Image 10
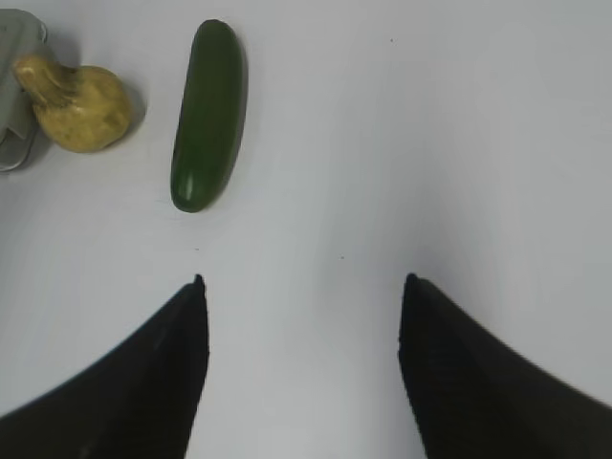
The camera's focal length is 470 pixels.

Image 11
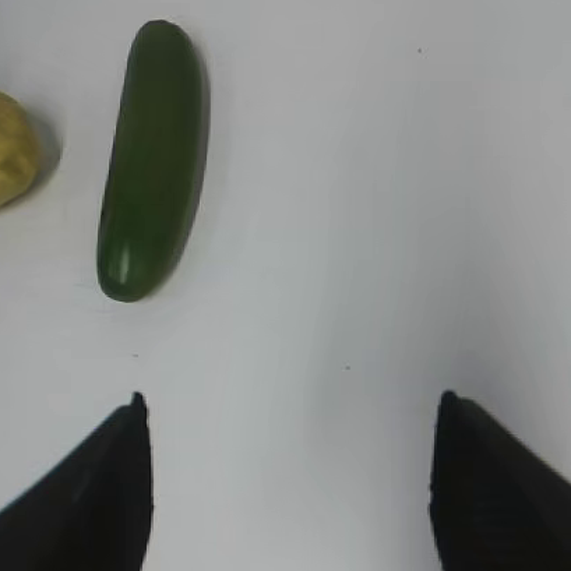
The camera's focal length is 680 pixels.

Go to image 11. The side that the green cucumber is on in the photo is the left.
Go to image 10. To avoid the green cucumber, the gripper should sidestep right.
